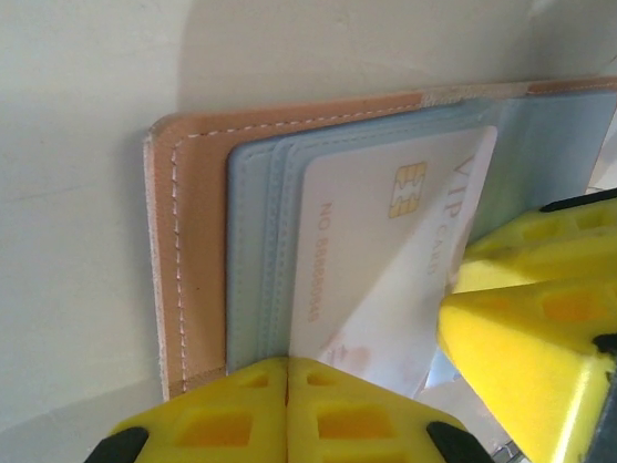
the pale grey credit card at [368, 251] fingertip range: 0.03 meters
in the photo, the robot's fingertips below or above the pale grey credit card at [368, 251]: below
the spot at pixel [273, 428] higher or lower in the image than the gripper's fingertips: lower
